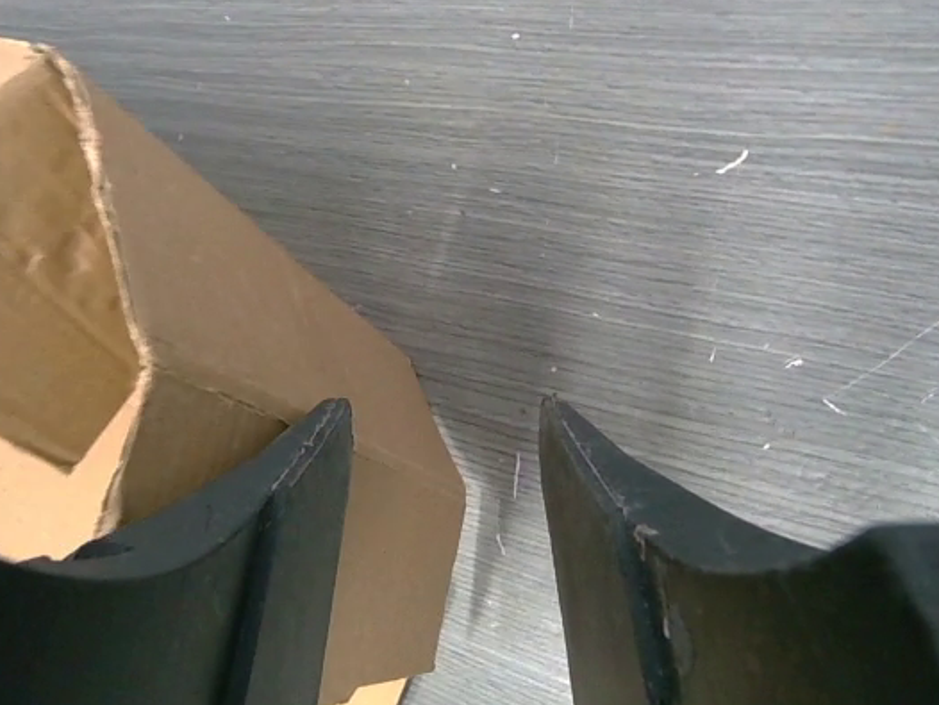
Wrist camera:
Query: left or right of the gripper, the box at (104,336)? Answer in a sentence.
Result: To bring the tool in line with the box at (104,336), nudge it left.
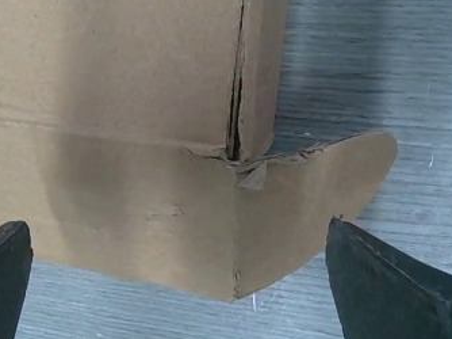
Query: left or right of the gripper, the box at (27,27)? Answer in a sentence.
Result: To bring the tool in line with the box at (27,27), nudge it left.
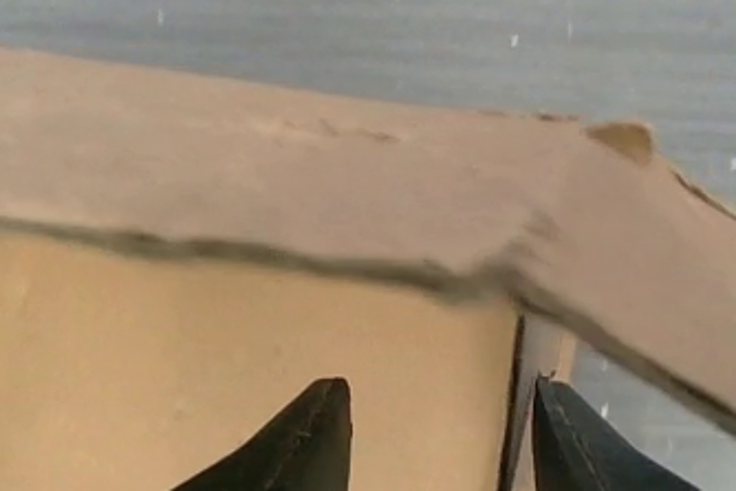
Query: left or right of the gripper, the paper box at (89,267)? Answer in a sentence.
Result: To bring the tool in line with the paper box at (89,267), nudge it left.
